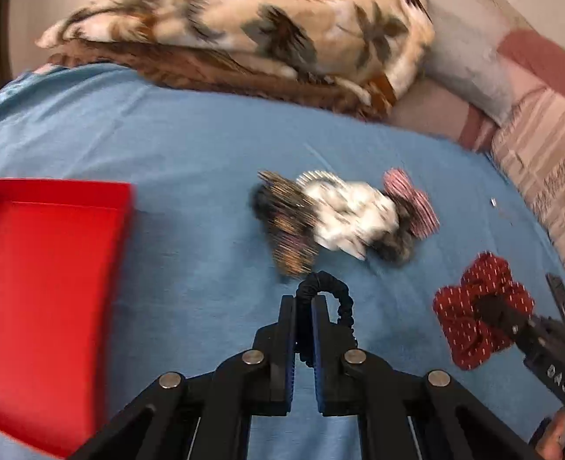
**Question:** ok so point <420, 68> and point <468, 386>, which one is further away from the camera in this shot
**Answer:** Point <420, 68>.

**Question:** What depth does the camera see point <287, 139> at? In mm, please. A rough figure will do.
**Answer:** 394 mm.

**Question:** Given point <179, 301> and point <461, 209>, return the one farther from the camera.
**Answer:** Point <461, 209>.

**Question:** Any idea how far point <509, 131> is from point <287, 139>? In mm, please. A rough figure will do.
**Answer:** 671 mm.

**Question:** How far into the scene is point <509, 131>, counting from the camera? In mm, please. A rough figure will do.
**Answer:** 532 mm.

